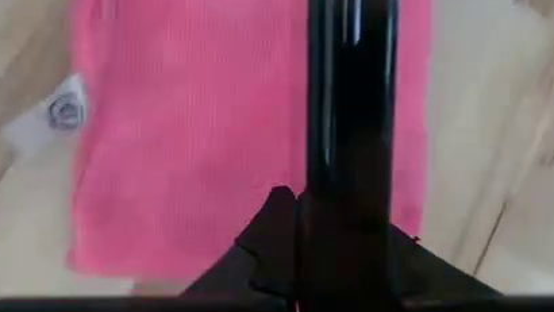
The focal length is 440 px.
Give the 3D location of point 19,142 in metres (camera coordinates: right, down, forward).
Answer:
(-0.113, -0.006, 0.190)

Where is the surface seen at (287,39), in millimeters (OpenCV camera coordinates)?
(4, -49, 183)

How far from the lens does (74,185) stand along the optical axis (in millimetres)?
181

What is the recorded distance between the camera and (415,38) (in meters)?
0.197

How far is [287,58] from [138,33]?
6.1 cm

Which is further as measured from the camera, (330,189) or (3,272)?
(3,272)

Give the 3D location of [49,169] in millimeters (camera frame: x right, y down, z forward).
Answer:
(-100, 6, 191)

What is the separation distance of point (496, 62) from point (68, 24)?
0.649ft

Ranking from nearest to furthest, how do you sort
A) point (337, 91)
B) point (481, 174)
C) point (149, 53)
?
point (337, 91), point (149, 53), point (481, 174)

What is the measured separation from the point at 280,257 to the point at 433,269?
0.024 metres

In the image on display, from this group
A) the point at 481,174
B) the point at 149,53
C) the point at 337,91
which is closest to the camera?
the point at 337,91

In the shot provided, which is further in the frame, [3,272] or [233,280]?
[3,272]

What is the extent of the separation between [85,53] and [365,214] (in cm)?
15.4

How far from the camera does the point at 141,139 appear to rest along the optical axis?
179 millimetres

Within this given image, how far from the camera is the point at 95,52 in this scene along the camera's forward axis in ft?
0.572

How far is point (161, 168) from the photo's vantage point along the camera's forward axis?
18.1cm

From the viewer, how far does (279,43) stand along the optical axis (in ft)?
0.598

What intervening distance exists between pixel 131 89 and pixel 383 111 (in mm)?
139

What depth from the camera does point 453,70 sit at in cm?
20.4

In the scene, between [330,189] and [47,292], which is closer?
[330,189]

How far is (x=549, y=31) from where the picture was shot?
0.680 ft

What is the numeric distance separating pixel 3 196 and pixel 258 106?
0.388 feet

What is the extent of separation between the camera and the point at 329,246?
0.063 m
